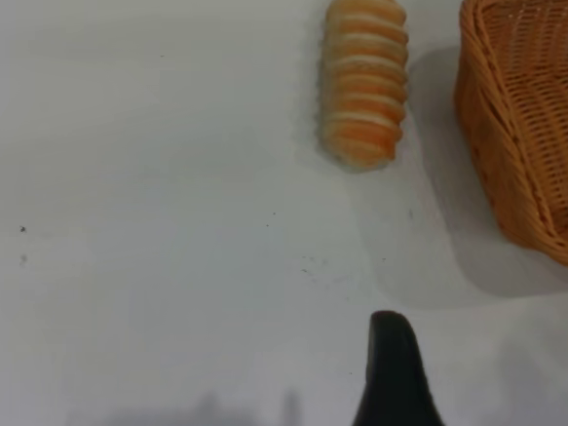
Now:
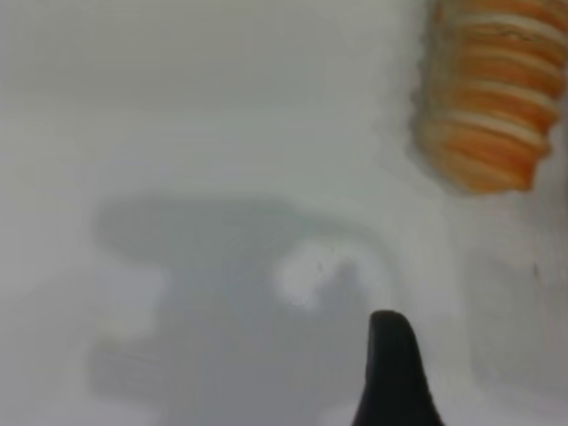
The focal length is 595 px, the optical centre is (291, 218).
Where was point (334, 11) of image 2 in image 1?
[257, 71]
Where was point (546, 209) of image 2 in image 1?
[412, 176]
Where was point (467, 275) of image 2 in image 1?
[366, 222]
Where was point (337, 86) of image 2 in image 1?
[265, 114]
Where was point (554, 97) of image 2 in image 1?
[397, 100]
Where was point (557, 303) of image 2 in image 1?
[430, 235]
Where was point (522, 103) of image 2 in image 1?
[375, 103]
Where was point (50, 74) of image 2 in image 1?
[80, 123]
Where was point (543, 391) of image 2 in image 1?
[430, 293]
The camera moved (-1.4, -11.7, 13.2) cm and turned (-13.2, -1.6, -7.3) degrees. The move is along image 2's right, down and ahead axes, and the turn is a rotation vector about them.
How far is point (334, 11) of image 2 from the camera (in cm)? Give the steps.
Match in image 1: (257, 71)
Lens distortion: small
Without the rotation = (257, 71) rotated by (13.2, 1.6, 7.3) degrees = (301, -88)
Shift in y = -88 - 11 = -99 px
Pixels from centre = -88 - 218 = -306 px
Depth = (focal length * move down - pixels from centre * move ahead) / shift = (595 * (-11.7) - (-306) * 13.2) / (-99) = (-6961.5 - (-4039.2)) / (-99) = -2922.3 / (-99) = 29.5 cm
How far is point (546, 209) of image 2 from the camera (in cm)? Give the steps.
Match in image 1: (412, 176)
Lens distortion: small
Without the rotation = (412, 176) rotated by (13.2, 1.6, 7.3) degrees = (448, 51)
Shift in y = 51 - 209 = -158 px
Pixels from centre = 51 - 218 = -167 px
Depth = (focal length * move down - pixels from centre * move ahead) / shift = (595 * (-11.7) - (-167) * 13.2) / (-158) = (-6961.5 - (-2204.4)) / (-158) = -4757.1 / (-158) = 30.1 cm
